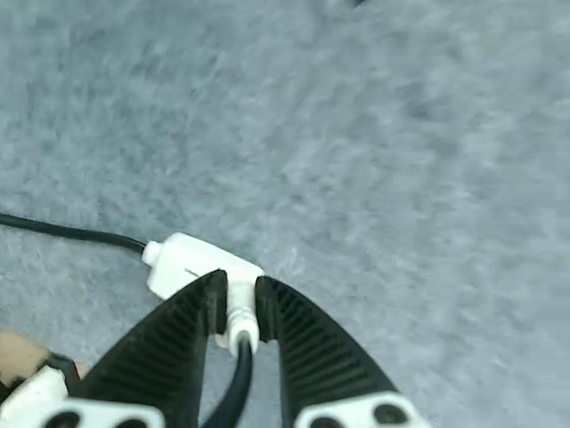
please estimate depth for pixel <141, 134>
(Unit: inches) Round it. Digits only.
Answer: 8
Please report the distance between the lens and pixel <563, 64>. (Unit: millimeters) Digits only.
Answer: 175
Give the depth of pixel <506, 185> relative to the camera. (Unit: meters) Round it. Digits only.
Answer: 0.19
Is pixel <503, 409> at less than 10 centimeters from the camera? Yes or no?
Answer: no
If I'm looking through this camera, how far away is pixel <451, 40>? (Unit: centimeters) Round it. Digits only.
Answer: 18
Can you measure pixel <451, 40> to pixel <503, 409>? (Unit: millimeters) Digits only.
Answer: 190
